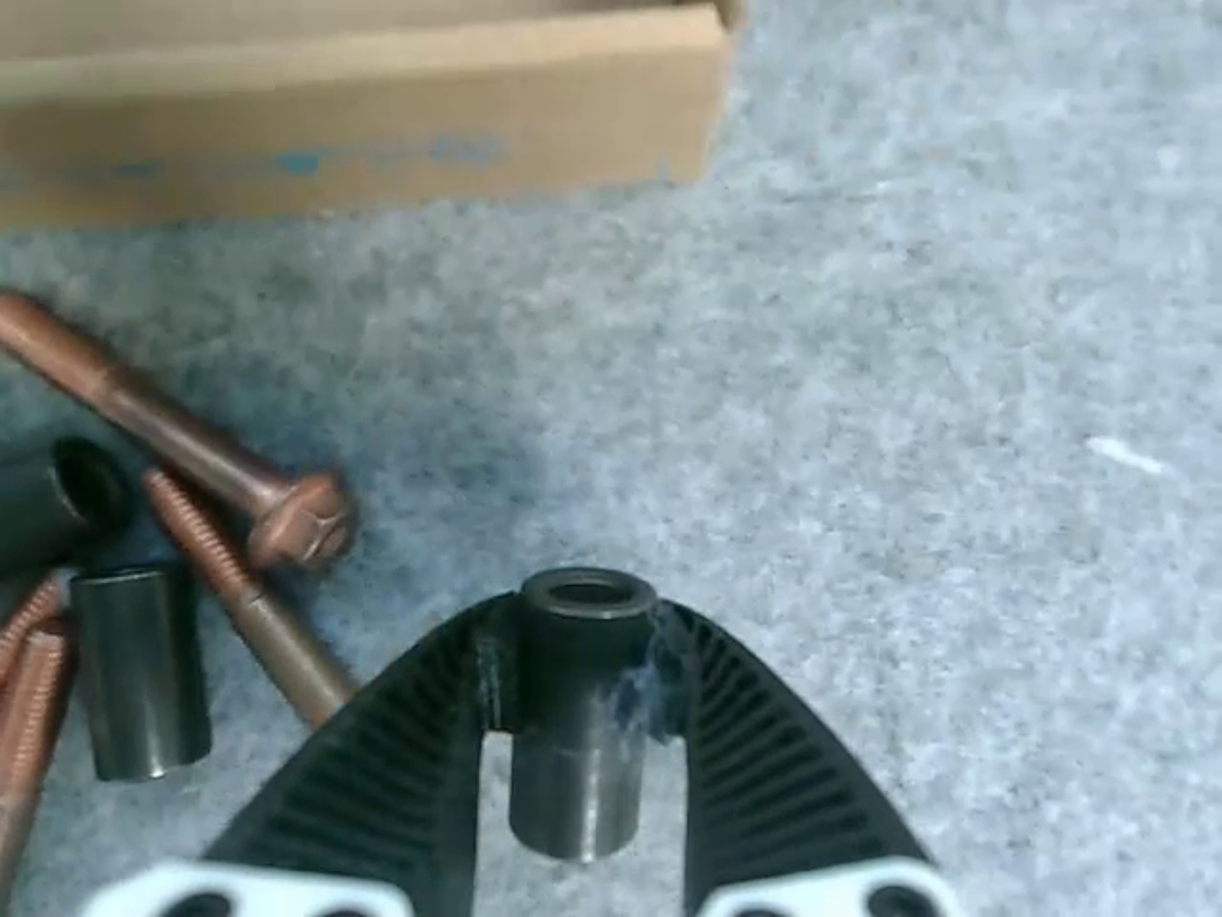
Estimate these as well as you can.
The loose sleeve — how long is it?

1.4 in.

